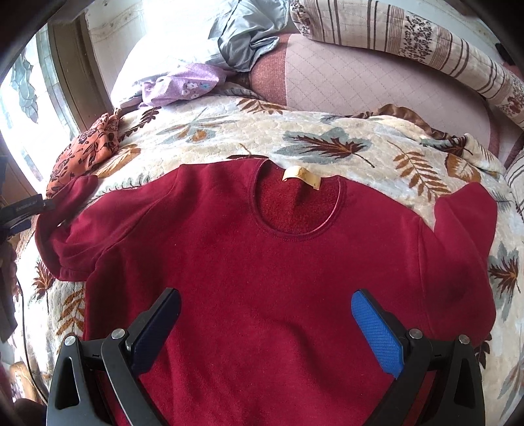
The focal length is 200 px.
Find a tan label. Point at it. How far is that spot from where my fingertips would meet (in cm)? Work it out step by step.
Where the fingertips would meet: pixel (265, 288), depth ~ 12.9 cm
Tan label: pixel (301, 175), depth ~ 22.8 cm
Ahead = object depth - fingertip depth = 22.8 - 12.9 = 9.9 cm
Right of the fingertips ~ 4.4 cm
Down from the fingertips ~ -10.4 cm
Straight-line distance = sqrt(ahead**2 + right**2 + down**2) = sqrt(9.9**2 + 4.4**2 + (-10.4)**2) = 15.0 cm
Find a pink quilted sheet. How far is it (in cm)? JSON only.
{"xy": [360, 85], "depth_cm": 32.9}
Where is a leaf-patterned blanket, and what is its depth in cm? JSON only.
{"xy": [327, 141], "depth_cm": 30.7}
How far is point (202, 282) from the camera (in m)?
0.17
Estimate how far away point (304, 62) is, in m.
0.33
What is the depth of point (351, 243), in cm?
18.8
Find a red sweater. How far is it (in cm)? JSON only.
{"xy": [262, 278], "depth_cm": 17.5}
